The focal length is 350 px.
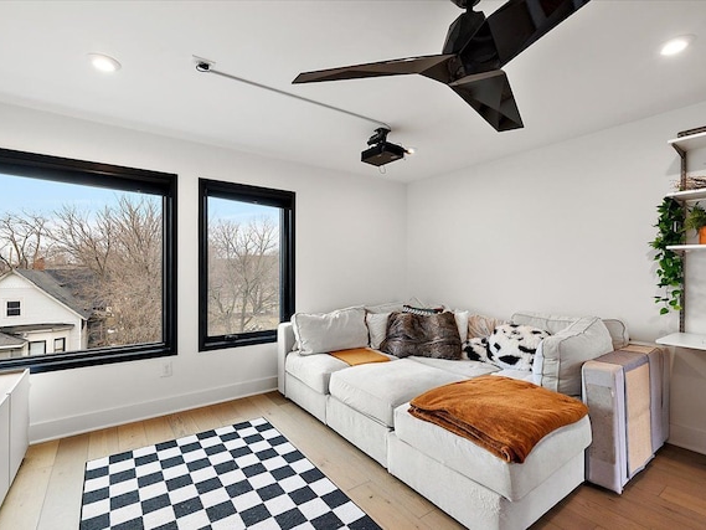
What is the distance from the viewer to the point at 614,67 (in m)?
2.08

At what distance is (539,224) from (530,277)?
512 mm

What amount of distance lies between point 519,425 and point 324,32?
2.13m

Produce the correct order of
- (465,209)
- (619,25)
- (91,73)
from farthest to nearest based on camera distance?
1. (465,209)
2. (91,73)
3. (619,25)

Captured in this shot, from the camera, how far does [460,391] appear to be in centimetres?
215

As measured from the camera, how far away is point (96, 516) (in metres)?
1.83

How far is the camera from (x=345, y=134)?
120 inches

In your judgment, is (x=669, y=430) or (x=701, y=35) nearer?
(x=701, y=35)

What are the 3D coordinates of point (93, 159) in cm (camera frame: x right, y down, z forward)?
(-205, -83, 273)

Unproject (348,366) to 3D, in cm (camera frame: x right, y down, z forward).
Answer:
(-5, 86, 300)

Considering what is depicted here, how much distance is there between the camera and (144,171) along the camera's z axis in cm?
295

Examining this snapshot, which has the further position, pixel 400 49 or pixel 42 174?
pixel 42 174

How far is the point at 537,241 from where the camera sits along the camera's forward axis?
341 cm

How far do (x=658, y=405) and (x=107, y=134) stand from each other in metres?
4.56

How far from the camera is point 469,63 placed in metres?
1.35

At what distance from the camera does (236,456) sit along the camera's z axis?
2431 mm

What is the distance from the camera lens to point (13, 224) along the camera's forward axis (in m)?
2.55

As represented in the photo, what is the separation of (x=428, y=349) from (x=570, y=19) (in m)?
2.57

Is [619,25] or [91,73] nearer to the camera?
[619,25]

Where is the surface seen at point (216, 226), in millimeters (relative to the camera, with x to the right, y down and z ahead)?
(-1345, -378, 3442)

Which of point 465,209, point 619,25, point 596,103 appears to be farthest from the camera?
point 465,209

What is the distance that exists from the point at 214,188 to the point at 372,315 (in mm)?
2045

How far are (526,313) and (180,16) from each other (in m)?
3.34
